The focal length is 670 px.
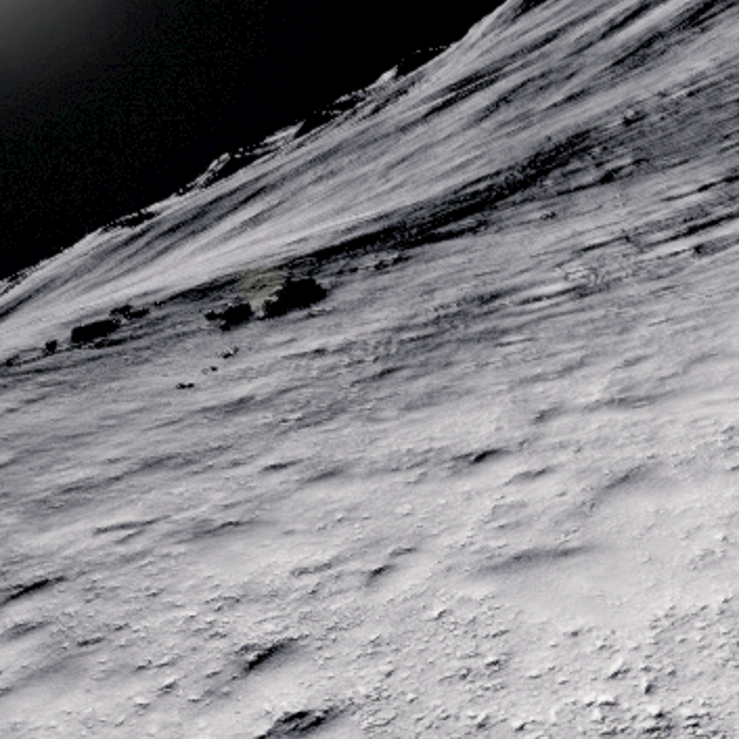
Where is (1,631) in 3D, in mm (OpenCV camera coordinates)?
(-4084, 2907, 7179)

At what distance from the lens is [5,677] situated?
625 centimetres

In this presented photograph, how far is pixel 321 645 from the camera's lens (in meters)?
5.57

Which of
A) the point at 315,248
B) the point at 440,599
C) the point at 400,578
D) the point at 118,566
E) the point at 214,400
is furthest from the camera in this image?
the point at 315,248

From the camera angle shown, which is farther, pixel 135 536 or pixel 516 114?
pixel 516 114

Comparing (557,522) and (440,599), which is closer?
(440,599)

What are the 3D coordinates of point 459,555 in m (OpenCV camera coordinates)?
(0.87, 1.84, 6.47)

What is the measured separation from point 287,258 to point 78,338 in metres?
10.8

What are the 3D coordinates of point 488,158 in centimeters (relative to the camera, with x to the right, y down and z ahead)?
(734, -1297, 4250)

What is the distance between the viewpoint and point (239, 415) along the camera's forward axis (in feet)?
45.8

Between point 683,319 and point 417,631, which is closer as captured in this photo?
point 417,631

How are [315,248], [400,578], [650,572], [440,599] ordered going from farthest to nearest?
[315,248]
[400,578]
[440,599]
[650,572]

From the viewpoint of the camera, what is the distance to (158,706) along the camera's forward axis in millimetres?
5270

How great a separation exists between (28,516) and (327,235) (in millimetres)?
28321

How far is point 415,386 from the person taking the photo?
13.0m

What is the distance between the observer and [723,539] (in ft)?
18.1

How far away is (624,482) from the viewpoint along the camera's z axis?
7.02m

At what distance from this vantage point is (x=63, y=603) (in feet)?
24.5

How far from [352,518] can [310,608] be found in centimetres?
182

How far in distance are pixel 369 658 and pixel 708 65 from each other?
43241 millimetres

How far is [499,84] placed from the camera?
259ft

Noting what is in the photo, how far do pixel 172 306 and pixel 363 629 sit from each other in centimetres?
2518

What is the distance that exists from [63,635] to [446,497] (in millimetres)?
4441
